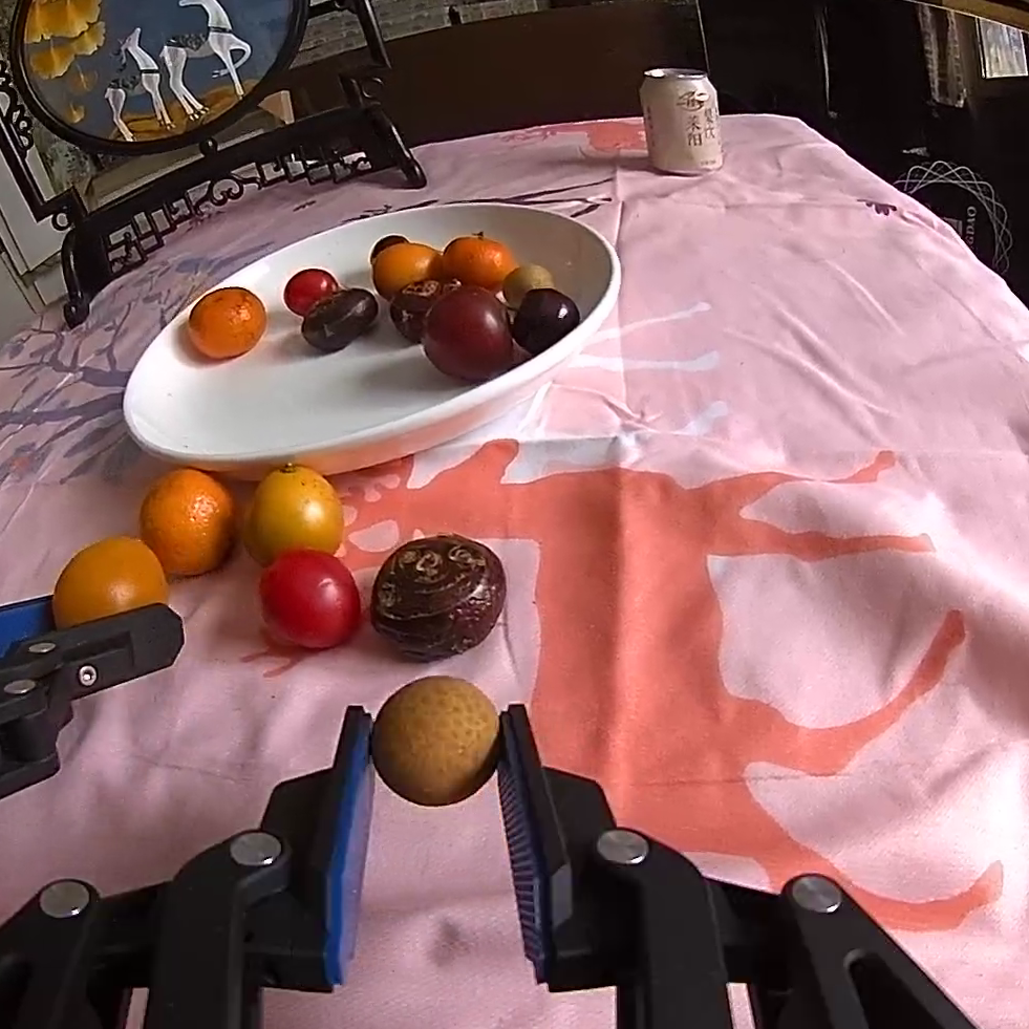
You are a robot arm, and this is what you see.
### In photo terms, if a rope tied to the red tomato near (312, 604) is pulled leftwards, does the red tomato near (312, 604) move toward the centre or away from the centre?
Away from the centre

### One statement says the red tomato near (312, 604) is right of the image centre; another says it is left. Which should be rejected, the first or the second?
The first

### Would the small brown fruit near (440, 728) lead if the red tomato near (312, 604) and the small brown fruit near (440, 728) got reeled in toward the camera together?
Yes

